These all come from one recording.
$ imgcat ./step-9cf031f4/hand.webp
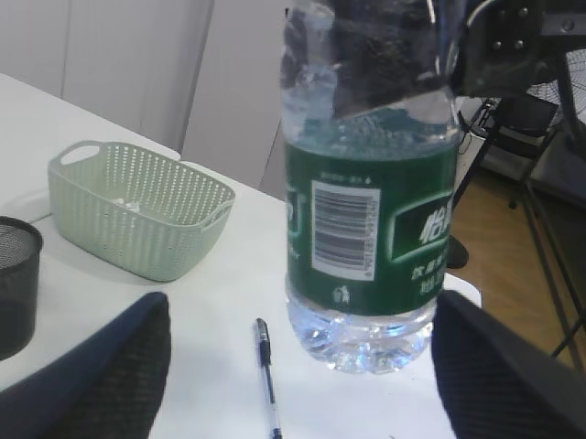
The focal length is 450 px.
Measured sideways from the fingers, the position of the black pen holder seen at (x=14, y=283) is 23.0 cm to the left.
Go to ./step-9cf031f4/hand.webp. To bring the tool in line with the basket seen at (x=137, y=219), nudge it left.
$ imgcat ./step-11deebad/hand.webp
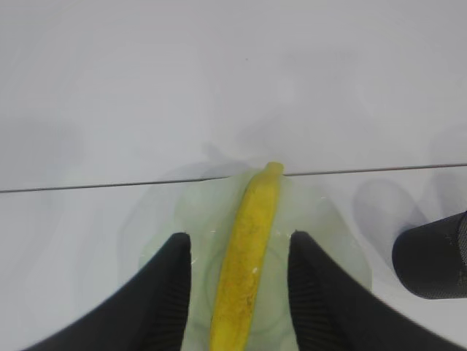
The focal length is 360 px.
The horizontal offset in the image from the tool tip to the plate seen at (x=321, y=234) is 8.9 cm to the right.
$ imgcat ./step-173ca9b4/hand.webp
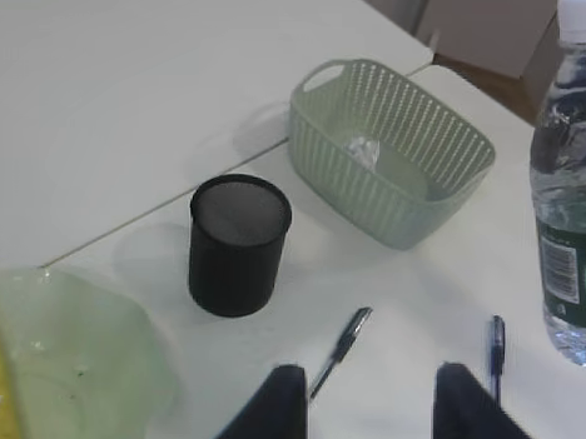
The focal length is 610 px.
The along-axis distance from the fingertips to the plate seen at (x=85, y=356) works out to 32.4 cm.
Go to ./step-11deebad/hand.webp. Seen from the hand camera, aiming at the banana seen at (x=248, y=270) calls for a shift down.
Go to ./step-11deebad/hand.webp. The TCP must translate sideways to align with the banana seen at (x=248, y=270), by 1.0 cm to the right.
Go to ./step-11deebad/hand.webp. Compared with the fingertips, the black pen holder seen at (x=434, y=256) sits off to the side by 18.8 cm to the right.
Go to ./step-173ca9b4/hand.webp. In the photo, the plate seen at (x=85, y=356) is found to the left of the gripper.
